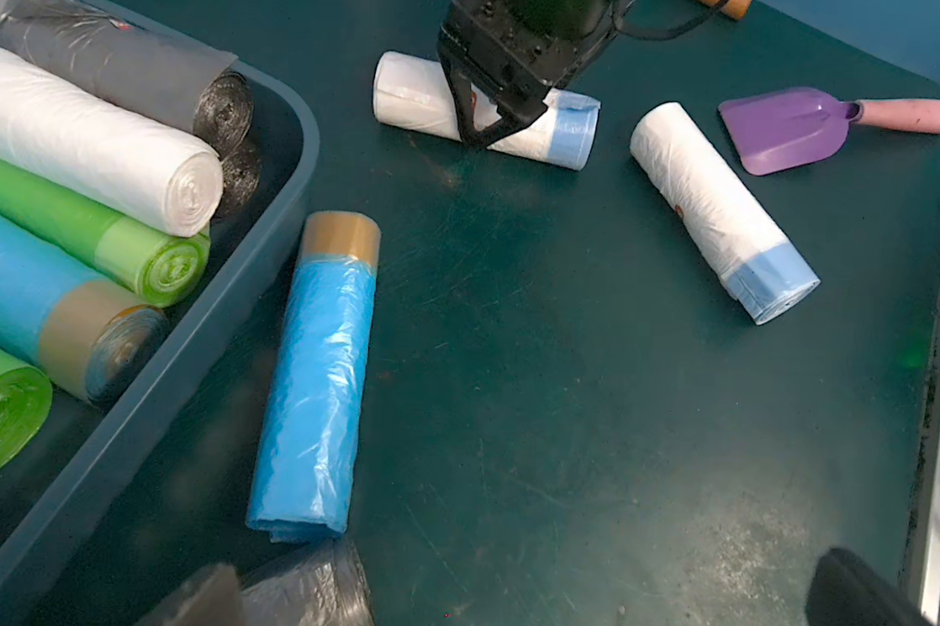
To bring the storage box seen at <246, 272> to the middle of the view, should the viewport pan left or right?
left
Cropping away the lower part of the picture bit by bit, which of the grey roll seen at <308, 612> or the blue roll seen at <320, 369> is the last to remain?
the blue roll
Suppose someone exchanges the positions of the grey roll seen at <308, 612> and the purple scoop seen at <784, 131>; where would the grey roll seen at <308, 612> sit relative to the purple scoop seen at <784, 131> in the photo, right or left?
right
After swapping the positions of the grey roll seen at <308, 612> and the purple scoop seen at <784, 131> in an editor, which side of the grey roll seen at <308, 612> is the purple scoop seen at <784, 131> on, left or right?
left
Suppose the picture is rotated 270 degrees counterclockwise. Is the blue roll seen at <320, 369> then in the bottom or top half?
top
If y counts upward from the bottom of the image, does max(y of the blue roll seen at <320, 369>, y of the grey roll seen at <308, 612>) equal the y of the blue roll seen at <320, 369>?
yes
